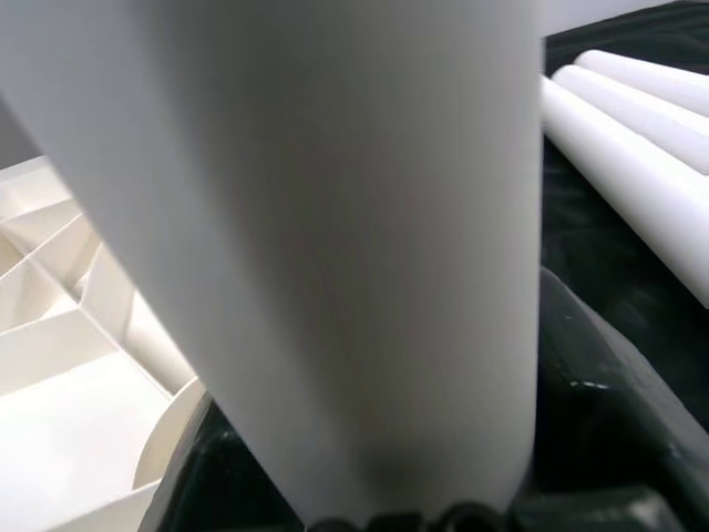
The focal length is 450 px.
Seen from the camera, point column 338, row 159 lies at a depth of 4.3 cm.
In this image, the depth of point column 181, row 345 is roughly 6.1 cm.
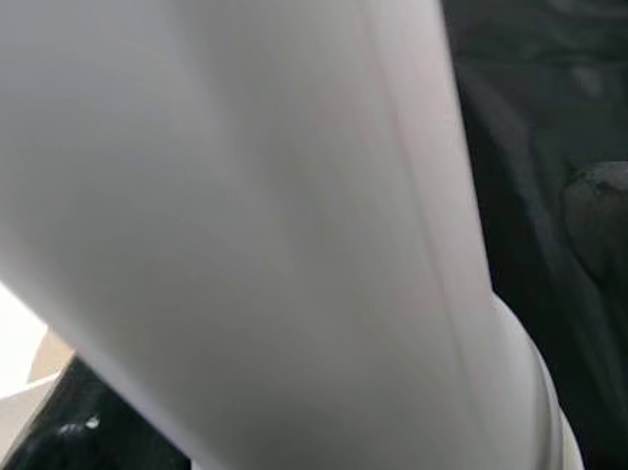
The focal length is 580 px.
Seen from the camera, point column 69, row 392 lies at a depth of 6.6 cm.
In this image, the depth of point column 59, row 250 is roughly 5.1 cm.
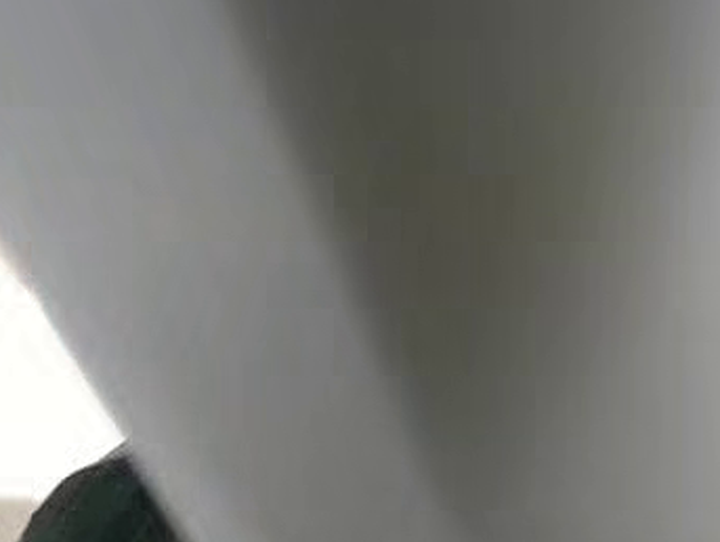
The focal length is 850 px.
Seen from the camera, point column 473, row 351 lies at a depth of 6.5 cm.
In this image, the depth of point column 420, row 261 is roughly 6.4 cm.
